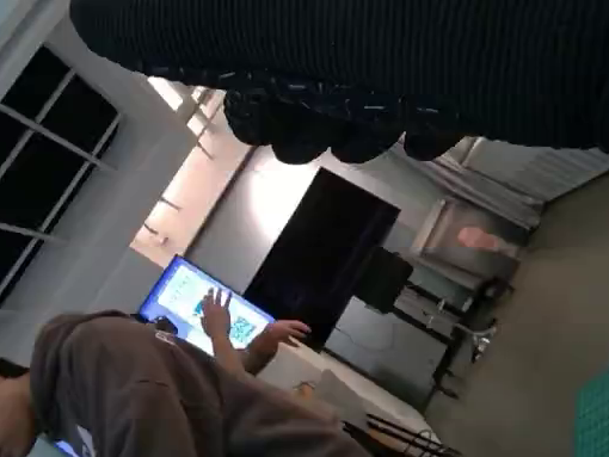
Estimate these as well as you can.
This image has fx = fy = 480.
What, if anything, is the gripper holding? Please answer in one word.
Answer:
Nothing
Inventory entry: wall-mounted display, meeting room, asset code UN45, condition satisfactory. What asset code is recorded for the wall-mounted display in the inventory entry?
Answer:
The recorded asset code is UN45.
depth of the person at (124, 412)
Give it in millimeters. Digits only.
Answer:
602
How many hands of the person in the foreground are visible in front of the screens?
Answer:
Two hands
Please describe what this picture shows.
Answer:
The picture shows a tilted view of an indoor room in which a person in a dark top raises their hands near a lit screen and a large dark panel, with a black ribbed object across the top.
